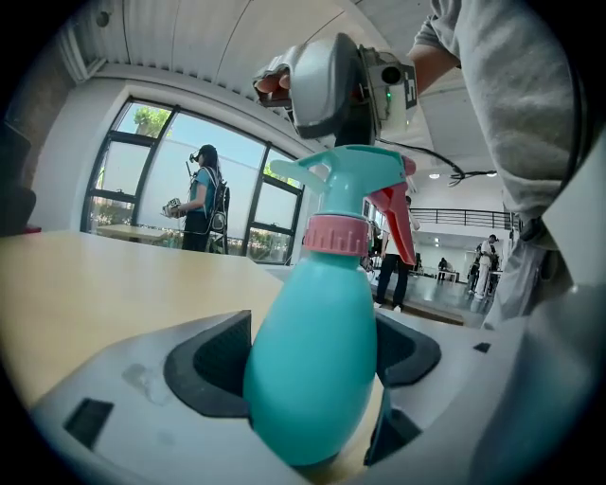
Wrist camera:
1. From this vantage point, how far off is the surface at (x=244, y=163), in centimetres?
Roughly 218.0 centimetres
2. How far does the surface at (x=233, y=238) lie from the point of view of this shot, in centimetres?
Roughly 223.8 centimetres
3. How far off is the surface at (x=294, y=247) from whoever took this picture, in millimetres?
Roughly 2940 millimetres
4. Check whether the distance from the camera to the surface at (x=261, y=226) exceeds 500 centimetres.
Nope
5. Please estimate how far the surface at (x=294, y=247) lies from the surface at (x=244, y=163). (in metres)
Roughly 1.849 metres
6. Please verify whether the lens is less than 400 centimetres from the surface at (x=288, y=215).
Yep
